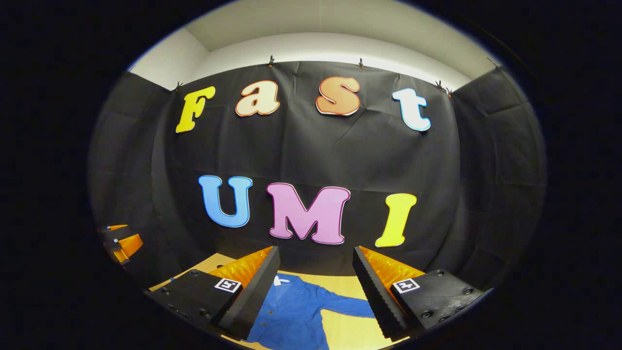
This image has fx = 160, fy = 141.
Q: Estimate the camera's range to point (338,66).
A: Point (338,66) appears at a camera distance of 22.9 inches.
Q: What's the distance to point (345,151) from the camera position?
A: Relative to the camera, point (345,151) sits at a depth of 23.8 inches.
Q: Which of these two is further from the camera: point (325,217), point (257,257)?
A: Between point (325,217) and point (257,257), the more distant from the lens is point (325,217).
Q: What's the camera depth reading for point (395,179)?
A: Seen from the camera, point (395,179) lies at a depth of 23.0 inches.
Q: Can you tell how far point (259,159) is from the camera?
A: Point (259,159) is at a depth of 25.9 inches.
Q: distance from camera to point (420,205)?
A: Relative to the camera, point (420,205) sits at a depth of 22.9 inches.
Q: In the actual world, point (325,217) is how far from point (395,179)?
A: Measured in 3D, the distance from point (325,217) to point (395,179) is 13.9 inches.
Q: Point (257,257) is how far from point (420,205)?
A: The distance from point (420,205) to point (257,257) is 28.6 inches.
